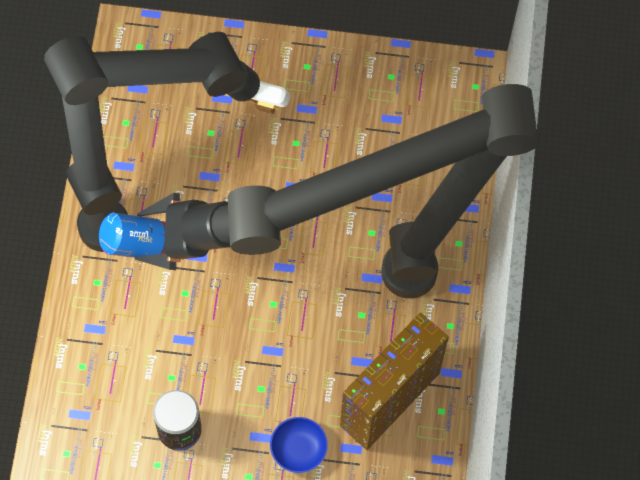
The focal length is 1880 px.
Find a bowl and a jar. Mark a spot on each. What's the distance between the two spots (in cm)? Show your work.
Bowl: pixel (298, 444), depth ~ 312.6 cm
Jar: pixel (131, 235), depth ~ 295.8 cm
Offset in the image plane ~ 43.4 cm
Depth offset = 312.6 - 295.8 = 16.8 cm
Distance = sqrt(offset in the image plane**2 + depth offset**2) = sqrt(43.4**2 + 16.8**2) = 46.5 cm
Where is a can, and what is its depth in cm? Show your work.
Pixel: (177, 420)
Edges: (156, 425), (199, 414)
Span in the image = sqrt((199 - 156)**2 + (425 - 414)**2) = 44 px
True span ~ 7.0 cm
Depth = focal length * true span / span in the image = 1880 * 7.0 / 44 = 299.1 cm
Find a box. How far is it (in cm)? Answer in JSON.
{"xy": [393, 381], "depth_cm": 296.7}
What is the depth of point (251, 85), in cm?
296.7
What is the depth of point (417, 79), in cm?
338.1
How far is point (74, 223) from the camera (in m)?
3.269
